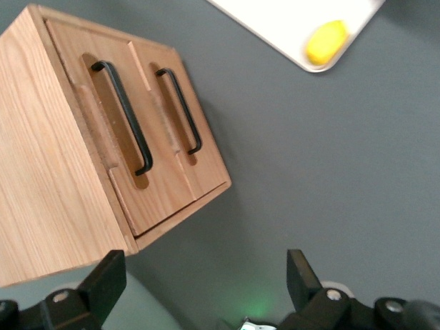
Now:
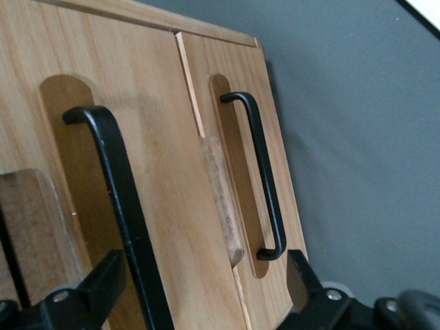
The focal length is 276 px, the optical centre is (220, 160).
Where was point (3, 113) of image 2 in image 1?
[72, 64]
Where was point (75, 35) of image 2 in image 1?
[88, 40]
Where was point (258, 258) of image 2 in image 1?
[189, 153]
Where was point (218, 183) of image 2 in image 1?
[161, 114]
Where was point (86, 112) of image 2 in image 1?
[102, 63]
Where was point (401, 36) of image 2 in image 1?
[245, 36]
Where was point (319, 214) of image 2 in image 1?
[229, 145]
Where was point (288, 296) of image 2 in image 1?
[215, 187]
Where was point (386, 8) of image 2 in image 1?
[235, 24]
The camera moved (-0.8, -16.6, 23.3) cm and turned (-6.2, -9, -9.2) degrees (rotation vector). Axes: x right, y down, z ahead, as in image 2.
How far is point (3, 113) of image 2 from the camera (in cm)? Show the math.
Match in image 1: (72, 64)
Lens distortion: small
Corrected for the turn = (72, 64) rotated by (6.2, 9, 9.2) degrees = (137, 18)
Disparity in x = 137 - 3 = 134 px
Pixels from centre = 137 - 220 = -83 px
Depth = (focal length * move right - pixels from centre * move ahead) / disparity = (276 * (-0.8) - (-83) * 23.3) / 134 = (-220.8 - (-1933.9)) / 134 = 1713.1 / 134 = 12.8 cm
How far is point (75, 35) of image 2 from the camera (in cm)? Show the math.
Match in image 1: (88, 40)
Lens distortion: small
Corrected for the turn = (88, 40) rotated by (6.2, 9, 9.2) degrees = (155, -6)
Disparity in x = 155 - 75 = 80 px
Pixels from centre = 155 - 220 = -65 px
Depth = (focal length * move right - pixels from centre * move ahead) / disparity = (276 * (-0.8) - (-65) * 23.3) / 80 = (-220.8 - (-1514.5)) / 80 = 1293.7 / 80 = 16.2 cm
